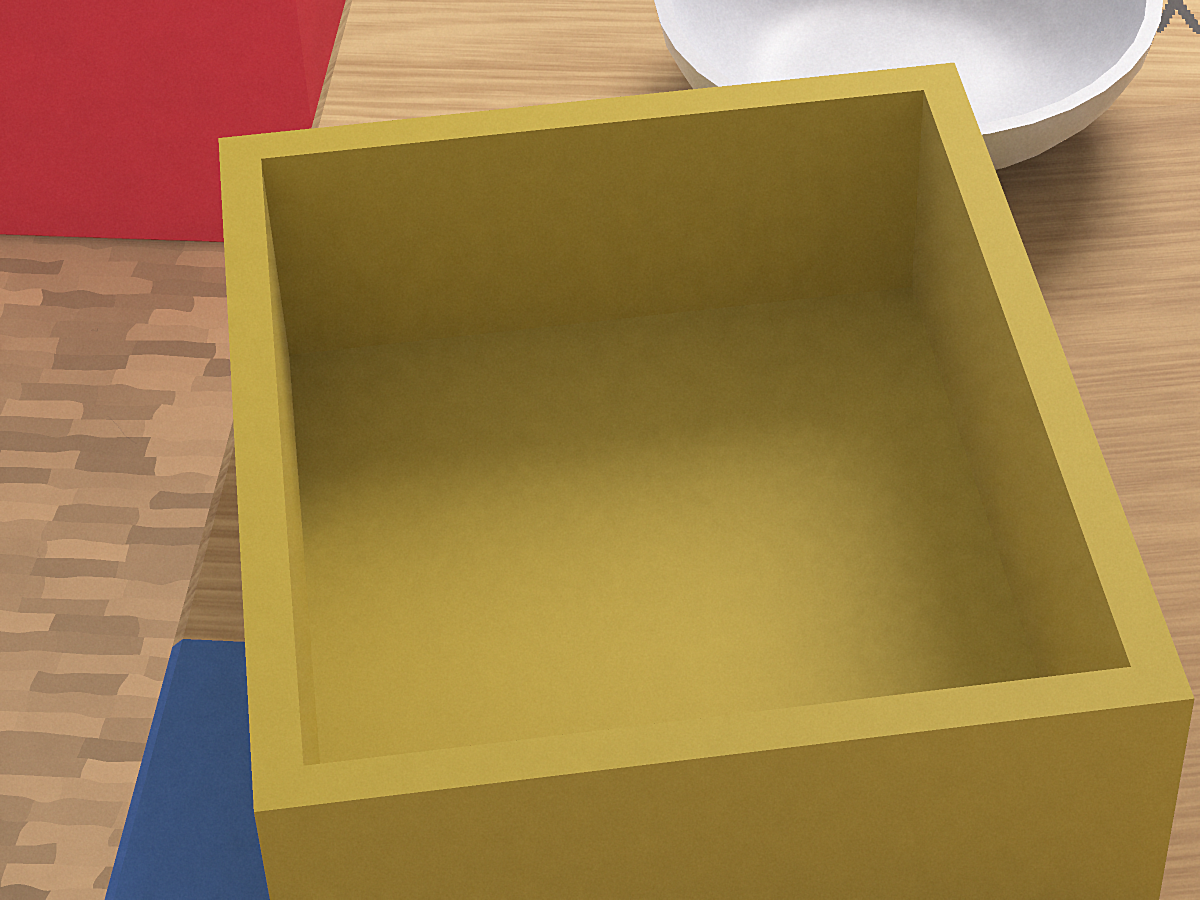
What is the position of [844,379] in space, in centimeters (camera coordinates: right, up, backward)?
(4.2, 1.2, -48.3)

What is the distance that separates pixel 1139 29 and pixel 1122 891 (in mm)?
188

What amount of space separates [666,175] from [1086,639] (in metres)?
0.121

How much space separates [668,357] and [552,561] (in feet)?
0.172

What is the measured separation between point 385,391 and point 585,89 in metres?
0.097

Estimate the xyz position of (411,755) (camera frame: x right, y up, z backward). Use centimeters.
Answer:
(-2.5, -4.0, -36.9)

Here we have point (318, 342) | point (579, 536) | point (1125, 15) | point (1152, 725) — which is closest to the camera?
point (1152, 725)

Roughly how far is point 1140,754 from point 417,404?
155 millimetres

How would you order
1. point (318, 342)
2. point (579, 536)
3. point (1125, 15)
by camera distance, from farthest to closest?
point (1125, 15) > point (318, 342) > point (579, 536)

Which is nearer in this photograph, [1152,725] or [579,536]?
[1152,725]

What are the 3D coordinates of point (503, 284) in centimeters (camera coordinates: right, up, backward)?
(-1.7, 2.9, -48.8)

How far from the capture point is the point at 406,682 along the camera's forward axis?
43.6 cm

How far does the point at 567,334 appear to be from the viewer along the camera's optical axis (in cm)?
49.4

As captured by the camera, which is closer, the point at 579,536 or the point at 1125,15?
the point at 579,536

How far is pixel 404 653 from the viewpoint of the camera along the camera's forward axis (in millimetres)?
440

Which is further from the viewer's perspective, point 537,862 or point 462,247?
point 462,247

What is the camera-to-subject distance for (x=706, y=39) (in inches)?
21.35

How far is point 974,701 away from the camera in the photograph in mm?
373

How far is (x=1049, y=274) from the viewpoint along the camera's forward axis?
0.506 metres

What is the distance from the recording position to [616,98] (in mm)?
471

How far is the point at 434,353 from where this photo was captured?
491 millimetres

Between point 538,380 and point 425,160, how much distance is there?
4.5 cm

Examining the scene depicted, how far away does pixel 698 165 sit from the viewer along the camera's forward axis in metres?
0.475
